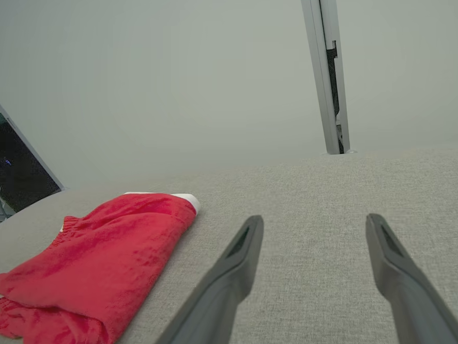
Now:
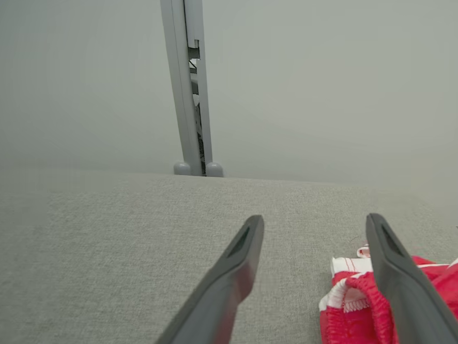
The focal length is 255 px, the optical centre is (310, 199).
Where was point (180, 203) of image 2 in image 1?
[360, 167]
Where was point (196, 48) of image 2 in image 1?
[333, 49]
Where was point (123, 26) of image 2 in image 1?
[278, 47]
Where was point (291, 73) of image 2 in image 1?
[422, 46]
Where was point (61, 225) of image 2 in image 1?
[288, 187]
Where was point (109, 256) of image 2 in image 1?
[331, 201]
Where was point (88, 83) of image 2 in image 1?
[256, 100]
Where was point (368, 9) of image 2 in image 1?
out of view
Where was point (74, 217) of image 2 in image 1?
[293, 182]
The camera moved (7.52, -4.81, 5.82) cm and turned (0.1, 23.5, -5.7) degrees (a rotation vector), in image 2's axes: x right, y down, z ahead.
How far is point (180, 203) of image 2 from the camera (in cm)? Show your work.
Match in image 1: (360, 167)
Lens distortion: small
Without the rotation = (360, 167) rotated by (-0.1, -23.5, 5.7) degrees = (257, 167)
Disparity in x = 257 - 180 = 77 px
Pixels from centre = 257 - 310 = -53 px
Depth = (focal length × move right - pixels from centre × move ahead) / disparity = (255 × 7.52 - (-53) × 5.82) / 77 = (1917.6 - (-308.46)) / 77 = 2226.06 / 77 = 28.9 cm
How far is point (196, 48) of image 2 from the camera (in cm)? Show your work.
Match in image 1: (333, 49)
Lens distortion: small
Without the rotation = (333, 49) rotated by (-0.1, -23.5, 5.7) degrees = (242, 42)
Disparity in x = 242 - 196 = 46 px
Pixels from centre = 242 - 310 = -68 px
Depth = (focal length × move right - pixels from centre × move ahead) / disparity = (255 × 7.52 - (-68) × 5.82) / 46 = (1917.6 - (-395.76)) / 46 = 2313.36 / 46 = 50.3 cm
